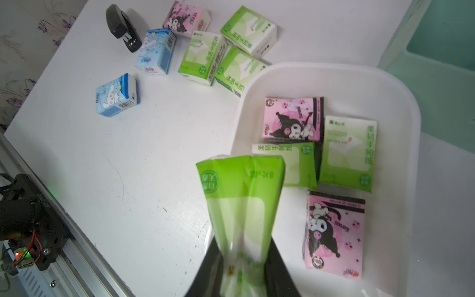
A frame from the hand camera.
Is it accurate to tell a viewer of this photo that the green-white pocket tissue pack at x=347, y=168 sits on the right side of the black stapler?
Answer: yes
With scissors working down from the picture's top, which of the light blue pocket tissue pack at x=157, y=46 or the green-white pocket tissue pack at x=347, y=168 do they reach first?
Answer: the light blue pocket tissue pack
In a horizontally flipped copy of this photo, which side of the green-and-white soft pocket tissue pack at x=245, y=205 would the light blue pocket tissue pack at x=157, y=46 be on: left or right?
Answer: right
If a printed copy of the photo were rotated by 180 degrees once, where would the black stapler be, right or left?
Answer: right
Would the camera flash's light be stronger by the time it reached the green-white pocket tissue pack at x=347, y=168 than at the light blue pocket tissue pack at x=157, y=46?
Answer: yes
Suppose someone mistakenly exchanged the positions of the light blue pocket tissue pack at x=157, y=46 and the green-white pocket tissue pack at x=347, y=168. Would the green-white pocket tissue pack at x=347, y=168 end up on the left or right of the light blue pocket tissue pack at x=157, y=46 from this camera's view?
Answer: left
